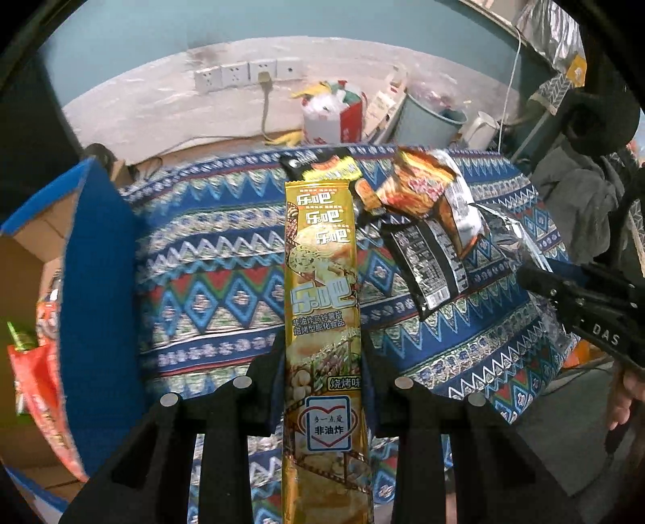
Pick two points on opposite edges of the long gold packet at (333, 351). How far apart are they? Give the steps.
Physical span ≈ 3.0 cm
Opposite edges: (286, 353), (360, 351)
Span in the image = sqrt((360 - 286)^2 + (353 - 351)^2) = 74 px
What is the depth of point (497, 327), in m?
0.245
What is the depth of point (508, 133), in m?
0.901
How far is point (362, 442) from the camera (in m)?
0.081
